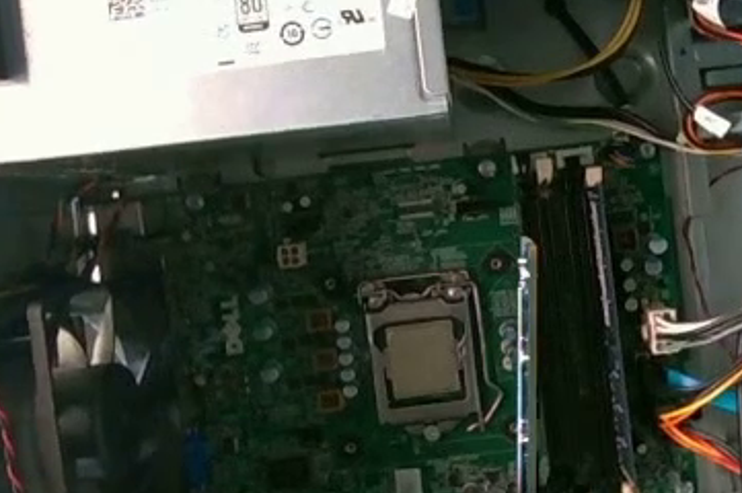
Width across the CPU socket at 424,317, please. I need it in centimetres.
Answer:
4.9 cm
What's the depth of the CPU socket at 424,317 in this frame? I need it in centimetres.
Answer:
36.3 cm
